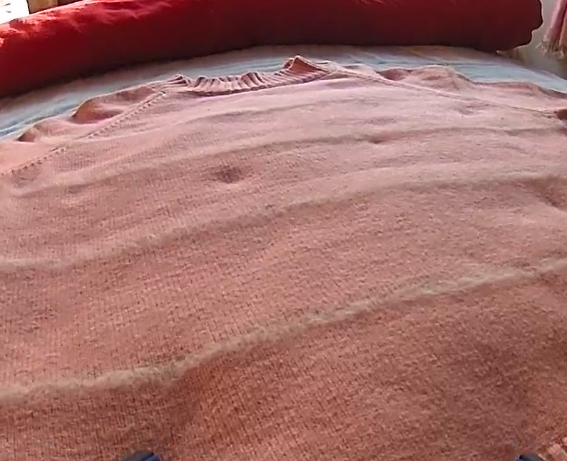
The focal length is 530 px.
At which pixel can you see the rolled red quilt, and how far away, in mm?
[173, 22], 701 mm

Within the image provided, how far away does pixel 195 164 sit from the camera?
1.035ft

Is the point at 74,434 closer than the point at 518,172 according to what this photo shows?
Yes

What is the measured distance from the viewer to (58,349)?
0.590 ft

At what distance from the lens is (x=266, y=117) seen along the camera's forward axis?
0.40 m

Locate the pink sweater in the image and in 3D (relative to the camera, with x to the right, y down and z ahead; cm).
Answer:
(314,250), at (1.3, 0.9, 23.0)

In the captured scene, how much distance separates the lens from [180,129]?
0.38m

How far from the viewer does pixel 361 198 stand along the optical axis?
26.9 cm

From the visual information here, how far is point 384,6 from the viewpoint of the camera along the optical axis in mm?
798

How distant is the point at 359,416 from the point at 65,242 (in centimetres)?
17.3

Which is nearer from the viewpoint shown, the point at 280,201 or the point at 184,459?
the point at 184,459

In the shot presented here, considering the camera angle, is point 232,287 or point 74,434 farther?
point 232,287

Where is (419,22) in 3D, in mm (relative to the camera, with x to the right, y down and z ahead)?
(215, -356, 826)

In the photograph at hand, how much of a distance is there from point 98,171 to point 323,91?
0.24m

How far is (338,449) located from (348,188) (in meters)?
0.17

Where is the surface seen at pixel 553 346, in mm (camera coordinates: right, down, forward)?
(99, 40, 174)

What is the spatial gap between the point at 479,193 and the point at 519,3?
0.80m

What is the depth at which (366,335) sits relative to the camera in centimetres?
17.9

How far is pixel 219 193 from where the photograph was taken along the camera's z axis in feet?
0.94
